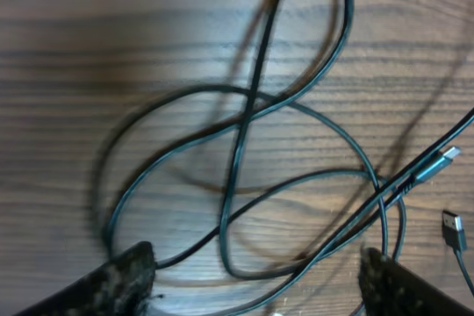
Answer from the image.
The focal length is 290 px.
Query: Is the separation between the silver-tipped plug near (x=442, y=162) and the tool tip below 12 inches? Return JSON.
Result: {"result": true}
